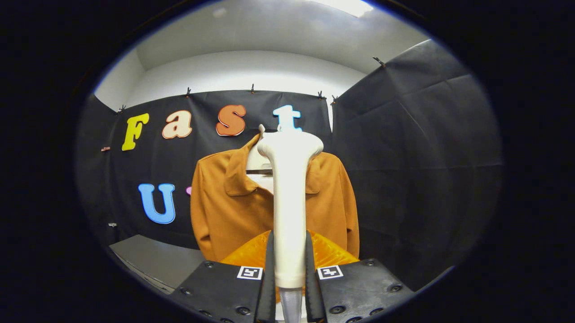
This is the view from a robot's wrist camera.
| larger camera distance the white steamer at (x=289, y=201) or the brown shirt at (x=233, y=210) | The brown shirt. |
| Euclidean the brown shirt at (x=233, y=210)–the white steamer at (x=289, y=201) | 24.7 cm. |
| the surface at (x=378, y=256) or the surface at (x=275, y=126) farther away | The surface at (x=275, y=126). |
